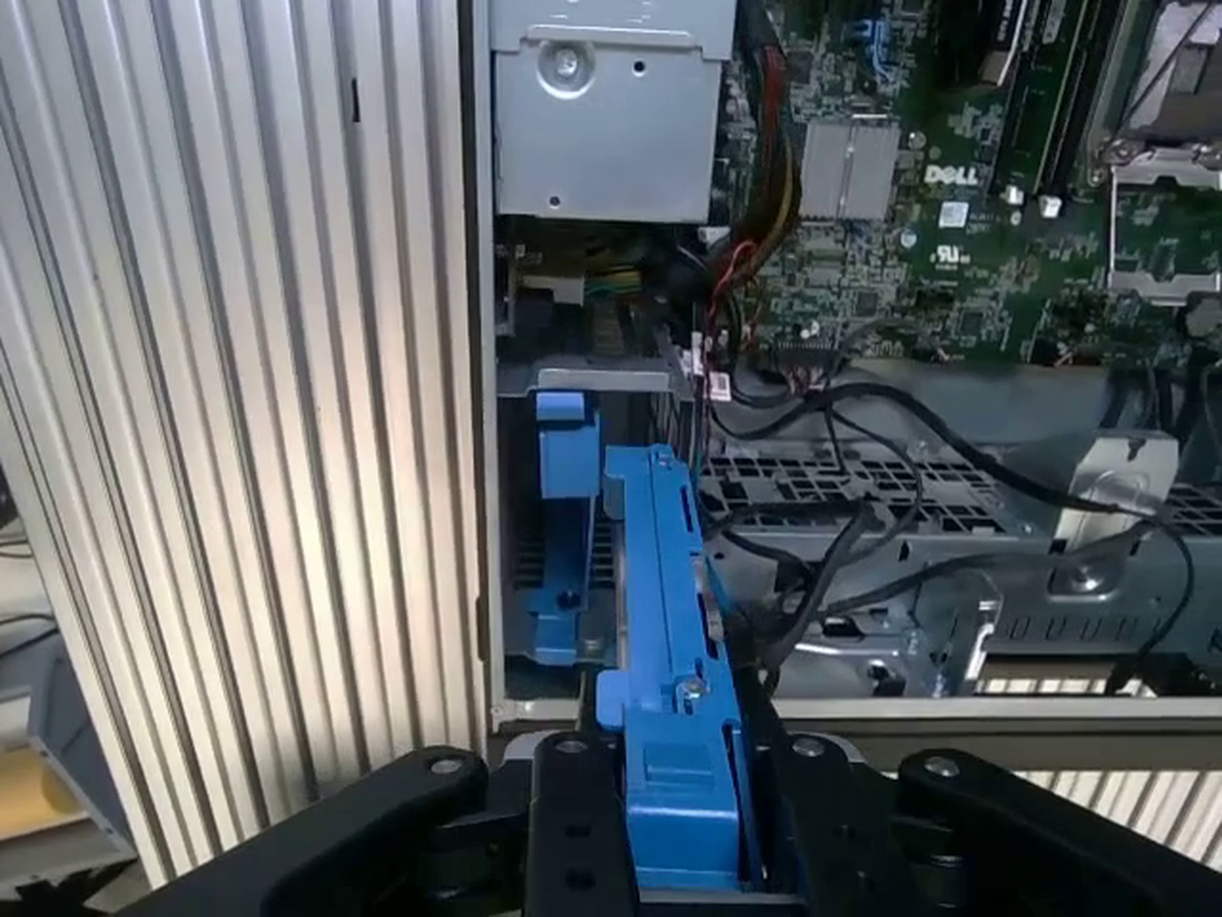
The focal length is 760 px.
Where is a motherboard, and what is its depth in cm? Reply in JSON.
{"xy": [1012, 161], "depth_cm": 35.7}
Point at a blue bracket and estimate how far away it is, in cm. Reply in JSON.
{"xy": [669, 696], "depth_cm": 13.8}
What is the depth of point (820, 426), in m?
0.428
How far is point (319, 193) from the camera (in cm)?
39.1
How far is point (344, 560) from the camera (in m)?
0.482
